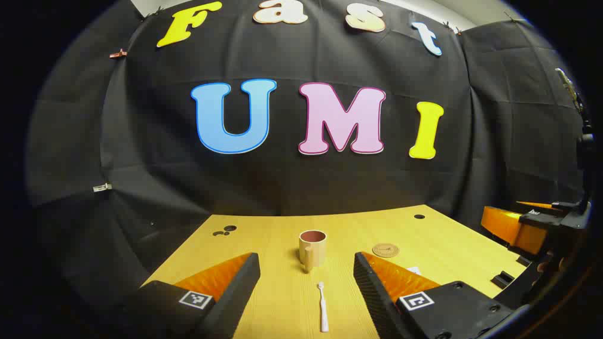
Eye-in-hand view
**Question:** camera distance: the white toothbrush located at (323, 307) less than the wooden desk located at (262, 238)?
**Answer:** yes

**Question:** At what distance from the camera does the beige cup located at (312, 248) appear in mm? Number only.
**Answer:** 437

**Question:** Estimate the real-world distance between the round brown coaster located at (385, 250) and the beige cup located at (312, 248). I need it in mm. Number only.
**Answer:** 271

